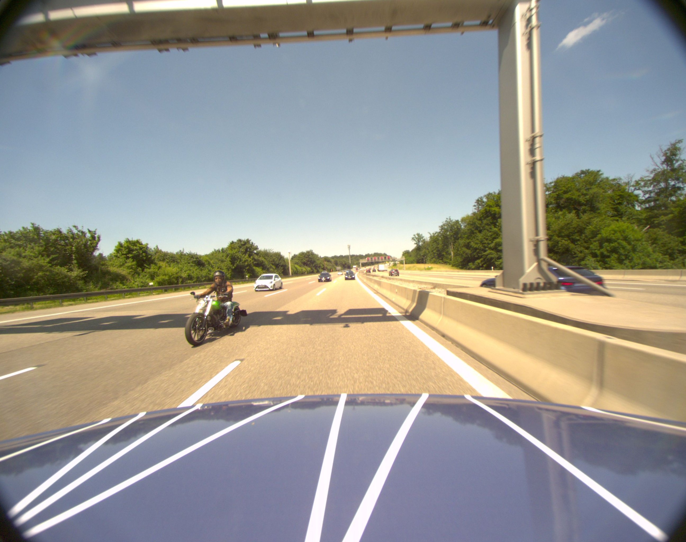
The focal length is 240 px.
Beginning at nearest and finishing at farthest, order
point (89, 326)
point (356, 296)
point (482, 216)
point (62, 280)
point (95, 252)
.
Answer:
point (89, 326) < point (356, 296) < point (62, 280) < point (95, 252) < point (482, 216)

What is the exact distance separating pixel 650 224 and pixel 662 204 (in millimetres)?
4401

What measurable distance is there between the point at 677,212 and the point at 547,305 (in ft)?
244

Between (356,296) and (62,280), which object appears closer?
(356,296)

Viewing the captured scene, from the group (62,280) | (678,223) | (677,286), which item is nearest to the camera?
(677,286)

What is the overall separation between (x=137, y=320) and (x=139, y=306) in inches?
225

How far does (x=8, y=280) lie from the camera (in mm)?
16291

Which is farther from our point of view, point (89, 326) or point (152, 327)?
point (89, 326)

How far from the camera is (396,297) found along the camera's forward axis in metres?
11.1

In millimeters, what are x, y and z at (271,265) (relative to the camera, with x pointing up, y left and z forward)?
(2411, 21346, 70655)

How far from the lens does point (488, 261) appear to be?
69.9m

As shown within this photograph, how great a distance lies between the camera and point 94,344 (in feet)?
20.1

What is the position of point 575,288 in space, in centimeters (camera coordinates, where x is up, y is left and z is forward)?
(-23, -370, 385)

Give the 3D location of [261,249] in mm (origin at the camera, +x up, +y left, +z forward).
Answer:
(7080, 25039, 72327)

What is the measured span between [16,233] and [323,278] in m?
28.5

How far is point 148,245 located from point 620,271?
3962cm

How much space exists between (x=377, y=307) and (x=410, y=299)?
2.34m

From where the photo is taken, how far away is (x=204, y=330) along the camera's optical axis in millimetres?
5510

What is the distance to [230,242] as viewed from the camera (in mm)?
60788

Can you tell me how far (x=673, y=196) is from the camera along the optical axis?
4876cm

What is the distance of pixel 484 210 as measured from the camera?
76.2m

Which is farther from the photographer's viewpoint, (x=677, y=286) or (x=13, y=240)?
(x=13, y=240)

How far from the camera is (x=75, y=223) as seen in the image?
2091 centimetres
